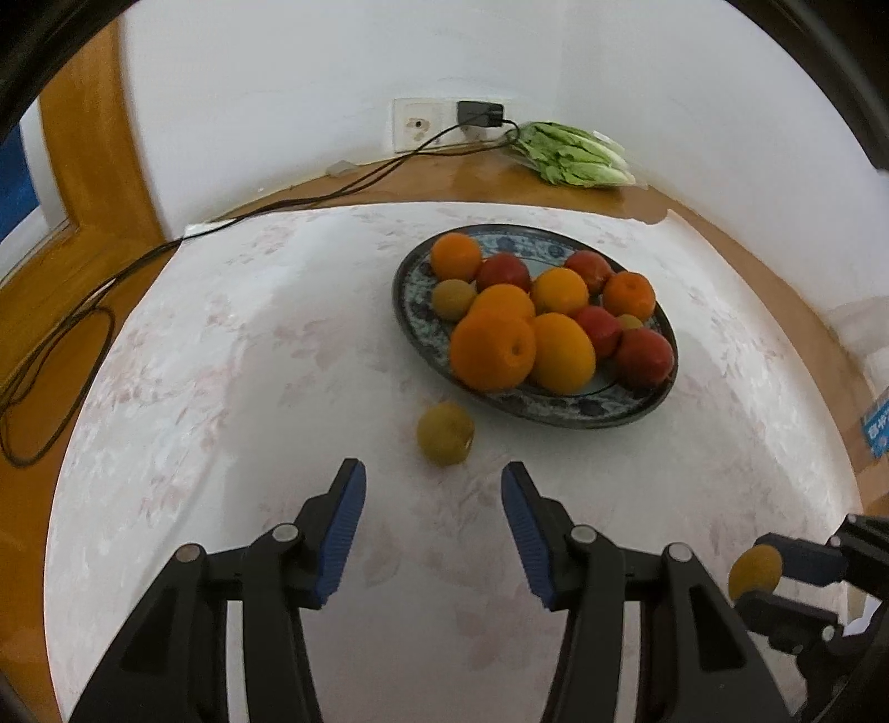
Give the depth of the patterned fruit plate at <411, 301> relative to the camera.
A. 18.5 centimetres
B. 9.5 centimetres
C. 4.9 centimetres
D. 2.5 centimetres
A

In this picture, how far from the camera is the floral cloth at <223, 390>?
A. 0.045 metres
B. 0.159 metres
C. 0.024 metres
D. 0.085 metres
B

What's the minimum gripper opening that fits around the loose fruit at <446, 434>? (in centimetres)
2.3 centimetres

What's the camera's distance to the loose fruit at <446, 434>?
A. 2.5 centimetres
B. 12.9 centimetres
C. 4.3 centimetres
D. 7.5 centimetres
B

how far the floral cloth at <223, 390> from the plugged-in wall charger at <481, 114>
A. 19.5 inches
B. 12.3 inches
A

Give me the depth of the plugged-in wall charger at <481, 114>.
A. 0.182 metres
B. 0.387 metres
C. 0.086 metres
B

